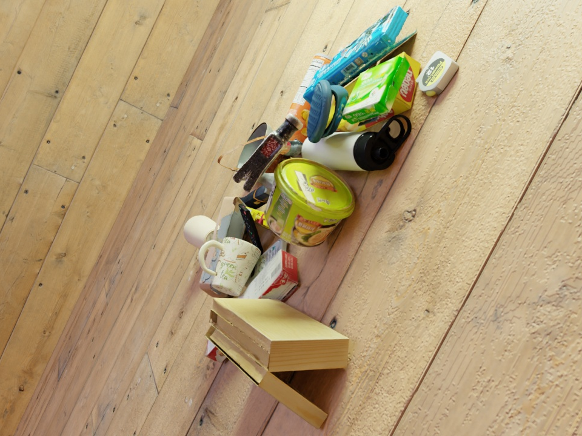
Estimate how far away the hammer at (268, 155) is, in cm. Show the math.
Edge pixels: (293, 114), (238, 182)
True span parallel to the image plane ≈ 15.8 cm
Span in pixels = √((293 − 238)² + (182 − 114)²) = 87 px
Focal length ≈ 560 px
Distance = focal length × true span / span in pixels = 560 × 15.8 / 87 = 101.7 cm
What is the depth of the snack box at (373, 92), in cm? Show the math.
Edge pixels: (337, 130), (418, 62)
True span parallel to the image plane ≈ 18.9 cm
Span in pixels = √((418 − 337)² + (130 − 62)²) = 106 px
Distance = focal length × true span / span in pixels = 560 × 18.9 / 106 = 99.8 cm
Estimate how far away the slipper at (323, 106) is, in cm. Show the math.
Edge pixels: (333, 84), (315, 142)
True span parallel to the image plane ≈ 10.4 cm
Span in pixels = √((333 − 315)² + (142 − 84)²) = 61 px
Distance = focal length × true span / span in pixels = 560 × 10.4 / 61 = 95.5 cm
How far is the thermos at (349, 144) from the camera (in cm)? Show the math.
Edge pixels: (301, 156), (411, 124)
True span parallel to the image plane ≈ 19.9 cm
Span in pixels = √((411 − 301)² + (156 − 124)²) = 115 px
Distance = focal length × true span / span in pixels = 560 × 19.9 / 115 = 96.9 cm
